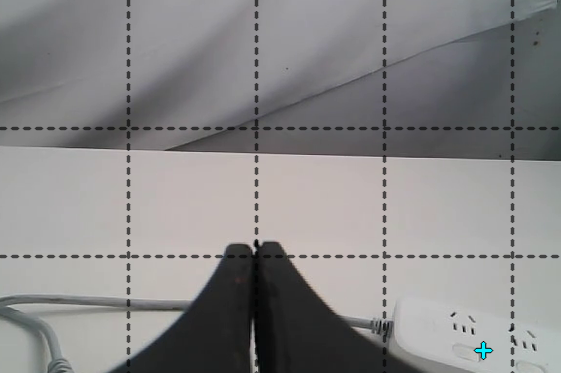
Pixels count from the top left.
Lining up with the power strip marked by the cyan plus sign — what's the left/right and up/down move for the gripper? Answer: right 6.5 inches, down 6.7 inches
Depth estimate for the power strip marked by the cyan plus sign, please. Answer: 13.5 inches
